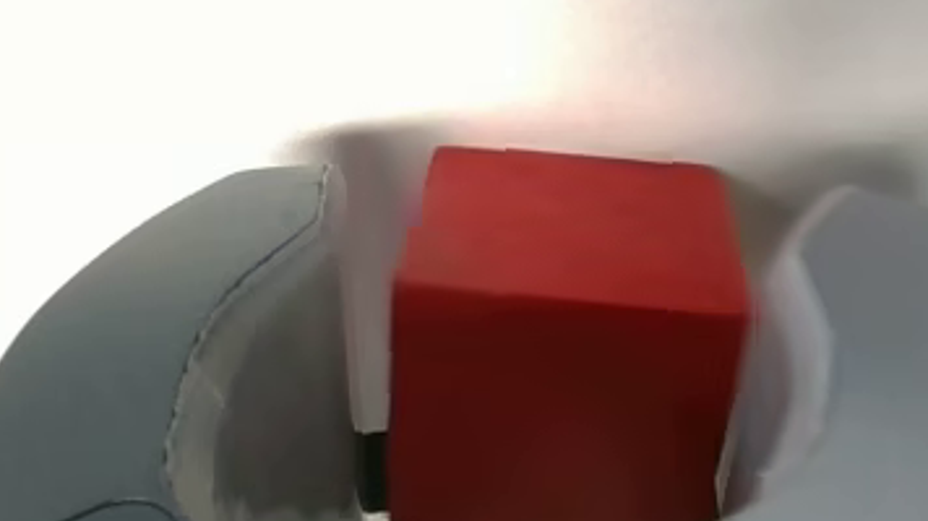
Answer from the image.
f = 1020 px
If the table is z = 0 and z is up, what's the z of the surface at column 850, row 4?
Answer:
Its height is 0 mm.
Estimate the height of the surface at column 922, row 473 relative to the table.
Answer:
Its height is 84 mm.
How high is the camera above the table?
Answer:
It's 141 mm up.
